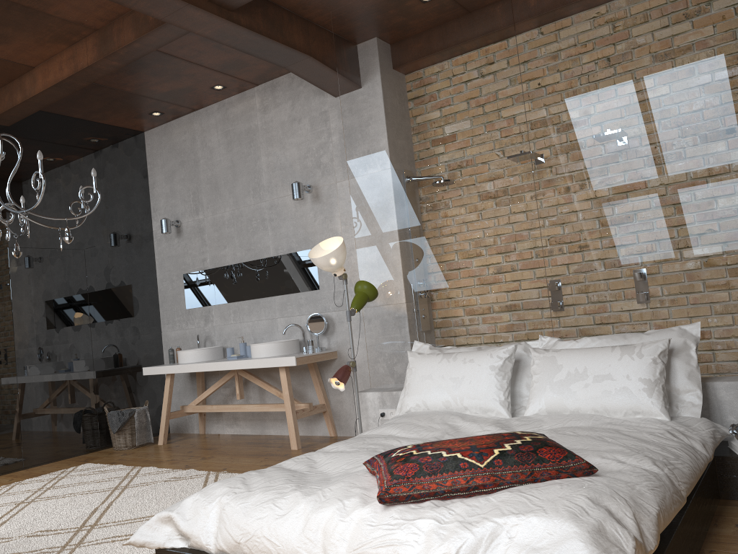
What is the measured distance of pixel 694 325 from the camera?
3.30m

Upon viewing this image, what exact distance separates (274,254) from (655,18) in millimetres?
3756

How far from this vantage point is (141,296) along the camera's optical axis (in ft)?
22.7

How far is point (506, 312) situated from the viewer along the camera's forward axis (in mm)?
4103

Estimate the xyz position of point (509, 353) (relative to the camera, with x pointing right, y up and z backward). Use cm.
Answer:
(79, -43, -359)

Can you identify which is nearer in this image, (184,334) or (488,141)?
(488,141)

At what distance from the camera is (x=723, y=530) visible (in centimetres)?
258

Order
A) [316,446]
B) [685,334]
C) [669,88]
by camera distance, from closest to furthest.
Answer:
[685,334] → [669,88] → [316,446]

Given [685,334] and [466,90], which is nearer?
[685,334]

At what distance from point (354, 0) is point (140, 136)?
347 centimetres

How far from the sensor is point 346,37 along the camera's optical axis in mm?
4809

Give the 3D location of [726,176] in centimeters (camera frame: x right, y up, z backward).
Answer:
(190, 53, -340)

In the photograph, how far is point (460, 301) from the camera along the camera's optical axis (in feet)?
14.1

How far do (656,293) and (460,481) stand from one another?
208 centimetres

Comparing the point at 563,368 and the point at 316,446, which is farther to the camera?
the point at 316,446

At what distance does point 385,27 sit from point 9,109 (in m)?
3.39

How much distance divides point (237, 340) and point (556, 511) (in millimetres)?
4933

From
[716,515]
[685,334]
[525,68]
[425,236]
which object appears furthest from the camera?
[425,236]

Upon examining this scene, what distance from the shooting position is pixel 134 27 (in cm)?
454

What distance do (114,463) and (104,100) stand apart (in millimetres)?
3389

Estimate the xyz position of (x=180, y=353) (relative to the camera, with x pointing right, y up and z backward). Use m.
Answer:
(-1.82, -0.74, -6.16)

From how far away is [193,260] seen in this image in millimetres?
6748

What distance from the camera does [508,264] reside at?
13.4 ft
